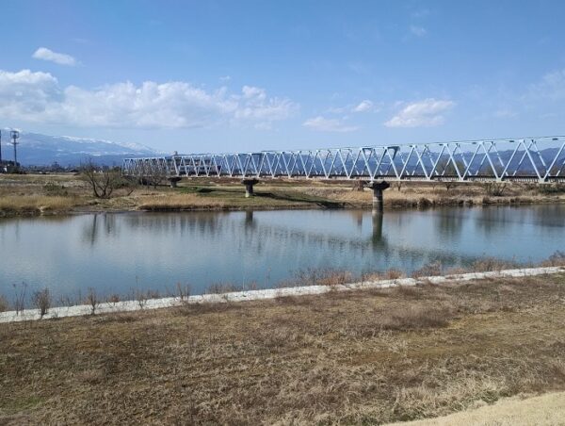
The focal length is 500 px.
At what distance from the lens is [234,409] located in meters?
6.79

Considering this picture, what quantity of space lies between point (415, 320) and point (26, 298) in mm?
11990

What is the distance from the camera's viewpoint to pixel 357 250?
31203 millimetres

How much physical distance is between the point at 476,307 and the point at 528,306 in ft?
4.62

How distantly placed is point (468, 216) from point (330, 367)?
51696 millimetres

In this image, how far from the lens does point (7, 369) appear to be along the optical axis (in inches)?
311

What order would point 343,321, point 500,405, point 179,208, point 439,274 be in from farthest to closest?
point 179,208 > point 439,274 > point 343,321 > point 500,405

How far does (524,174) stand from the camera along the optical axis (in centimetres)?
5025

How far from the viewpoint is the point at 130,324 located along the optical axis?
1049 centimetres

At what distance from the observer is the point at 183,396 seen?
23.6 ft

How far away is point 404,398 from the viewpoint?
7270mm

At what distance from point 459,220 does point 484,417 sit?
4783 cm

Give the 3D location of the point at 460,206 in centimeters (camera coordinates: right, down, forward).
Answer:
(2467, -85, 6925)

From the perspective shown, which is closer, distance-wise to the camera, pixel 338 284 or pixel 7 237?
pixel 338 284

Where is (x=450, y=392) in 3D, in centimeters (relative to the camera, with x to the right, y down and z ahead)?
(252, 269, 747)

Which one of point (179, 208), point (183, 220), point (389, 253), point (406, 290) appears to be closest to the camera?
point (406, 290)

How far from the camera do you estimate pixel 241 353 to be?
8.92m

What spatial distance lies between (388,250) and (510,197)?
177 feet

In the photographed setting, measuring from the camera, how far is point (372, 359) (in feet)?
28.8

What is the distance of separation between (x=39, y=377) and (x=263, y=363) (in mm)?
3526

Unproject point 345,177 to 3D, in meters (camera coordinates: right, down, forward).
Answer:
(8.56, -4.83, 68.12)

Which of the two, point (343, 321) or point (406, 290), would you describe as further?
point (406, 290)

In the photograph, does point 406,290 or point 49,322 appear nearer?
point 49,322
